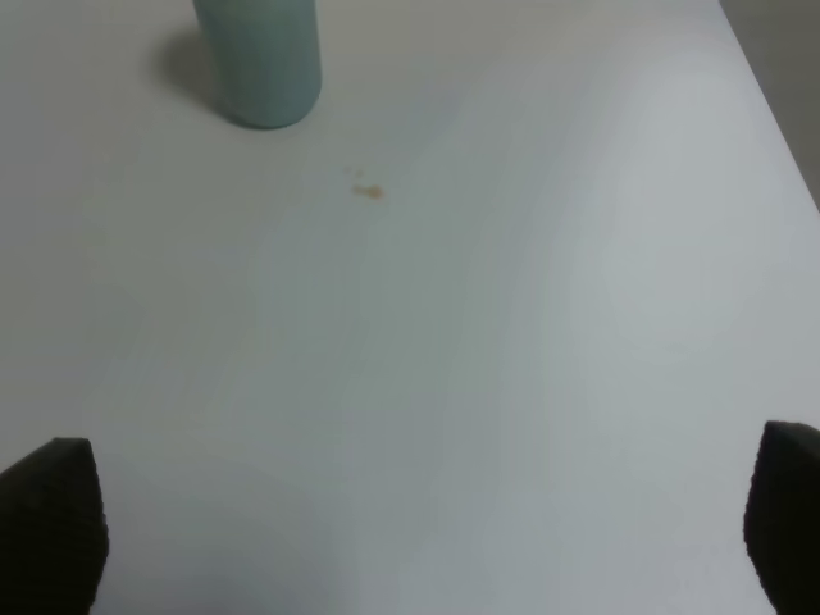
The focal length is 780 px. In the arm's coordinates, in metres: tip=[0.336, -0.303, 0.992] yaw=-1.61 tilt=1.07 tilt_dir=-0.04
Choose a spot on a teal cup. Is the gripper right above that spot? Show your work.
Teal cup: at (260, 58)
Where the gripper would land: below the picture
Offset right in the picture: about -0.077 m
Offset up in the picture: about 0.330 m
Picture right, in the arm's axes = (cos(yaw), sin(yaw)) = (cos(-1.61), sin(-1.61)) = (-0.039, -0.999)
Picture up, in the arm's axes = (-sin(yaw), cos(yaw)) = (0.999, -0.039)
Move = offset right * picture right + offset up * picture up = -0.077 * (-0.039, -0.999) + 0.330 * (0.999, -0.039) = (0.333, 0.064) m
New position = tip + move = (0.336, -0.303) + (0.333, 0.064) = (0.669, -0.239) m
Distance to move = sqrt(0.333^2 + 0.064^2) = 0.339 m
Lined up (within 0.02 m)? 0.339 >= 0.02, so no
